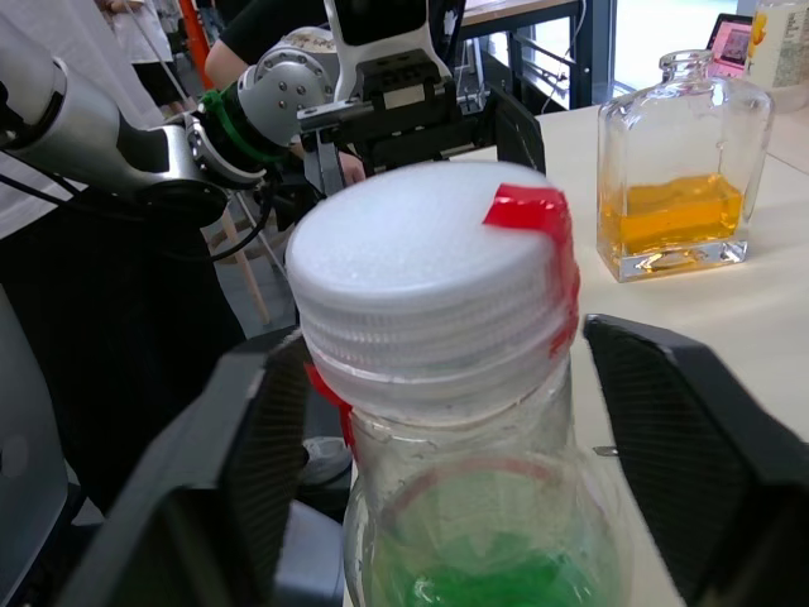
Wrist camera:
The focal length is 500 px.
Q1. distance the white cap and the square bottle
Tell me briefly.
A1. Roughly 32.8 cm in a straight line.

